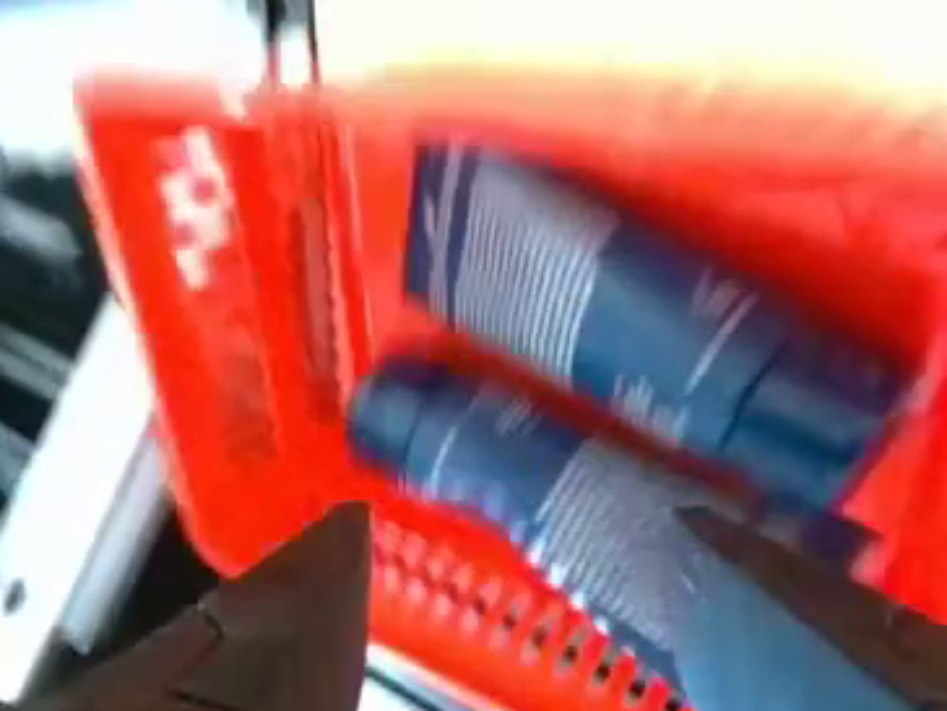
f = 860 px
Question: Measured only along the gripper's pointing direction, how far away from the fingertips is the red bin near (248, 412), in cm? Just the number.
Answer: 6.6

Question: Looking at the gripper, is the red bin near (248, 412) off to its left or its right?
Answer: left

